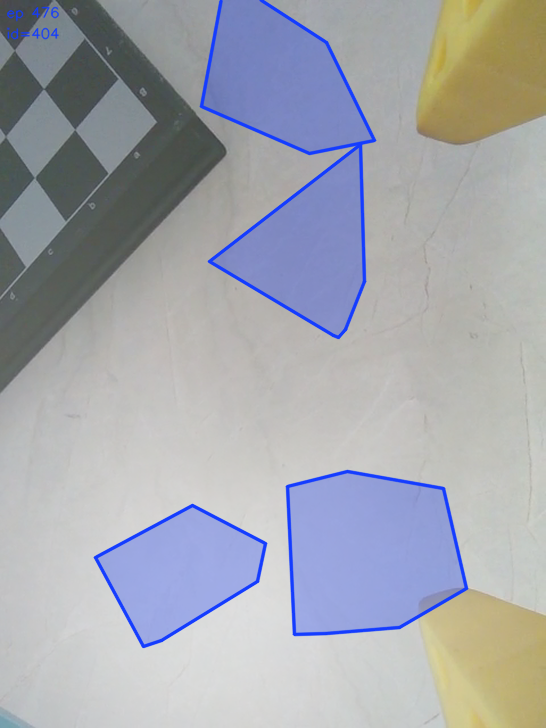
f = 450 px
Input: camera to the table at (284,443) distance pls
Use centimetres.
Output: around 26.1 cm
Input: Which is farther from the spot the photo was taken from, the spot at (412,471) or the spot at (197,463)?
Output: the spot at (197,463)
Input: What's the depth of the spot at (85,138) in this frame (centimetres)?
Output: around 26.4 cm
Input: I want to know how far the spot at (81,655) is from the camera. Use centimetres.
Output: around 30.3 cm
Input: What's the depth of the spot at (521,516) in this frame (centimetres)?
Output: around 22.0 cm
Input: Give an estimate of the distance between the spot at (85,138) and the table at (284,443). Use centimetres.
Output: around 21.6 cm
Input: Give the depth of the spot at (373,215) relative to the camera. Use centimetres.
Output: around 24.8 cm
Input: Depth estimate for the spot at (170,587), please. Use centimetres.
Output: around 28.2 cm
